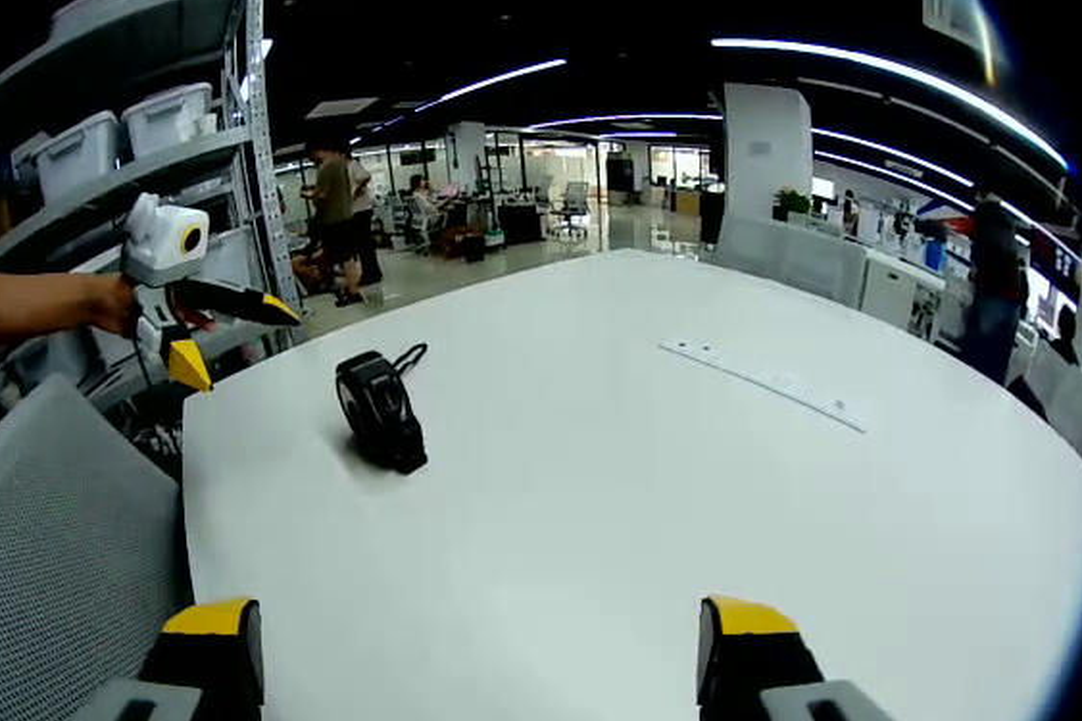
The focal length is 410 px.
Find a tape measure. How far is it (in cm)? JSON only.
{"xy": [379, 406], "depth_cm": 31.8}
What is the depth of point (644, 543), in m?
0.25
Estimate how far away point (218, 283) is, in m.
0.33
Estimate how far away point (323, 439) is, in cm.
38.9
